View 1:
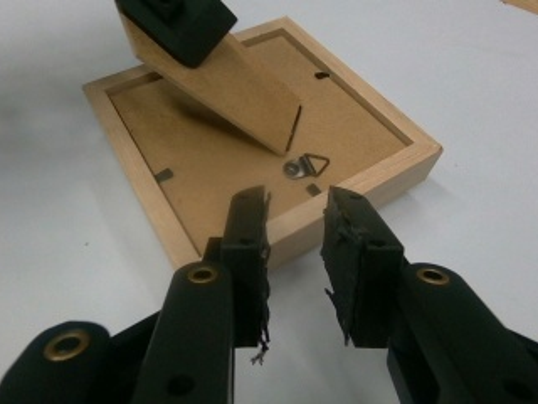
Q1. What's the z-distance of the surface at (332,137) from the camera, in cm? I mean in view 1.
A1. 17.6

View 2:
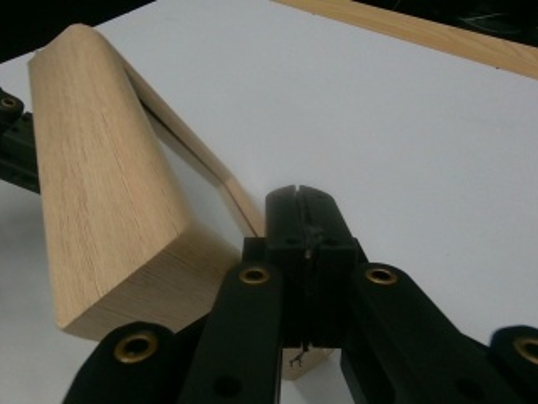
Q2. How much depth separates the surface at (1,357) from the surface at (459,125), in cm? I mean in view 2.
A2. 9.1

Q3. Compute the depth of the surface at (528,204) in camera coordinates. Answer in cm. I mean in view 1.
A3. 18.4

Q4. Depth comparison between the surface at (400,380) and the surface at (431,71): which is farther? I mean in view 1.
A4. surface at (431,71)

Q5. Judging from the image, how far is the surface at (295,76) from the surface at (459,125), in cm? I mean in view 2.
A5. 14.2

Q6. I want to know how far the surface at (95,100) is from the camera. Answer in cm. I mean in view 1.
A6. 18.2

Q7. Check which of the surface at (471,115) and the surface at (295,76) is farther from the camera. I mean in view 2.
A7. surface at (295,76)

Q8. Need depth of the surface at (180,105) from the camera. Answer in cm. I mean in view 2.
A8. 31.2

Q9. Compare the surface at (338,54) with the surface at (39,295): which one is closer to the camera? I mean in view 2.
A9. surface at (39,295)

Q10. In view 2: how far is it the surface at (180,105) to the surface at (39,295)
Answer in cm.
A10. 18.4

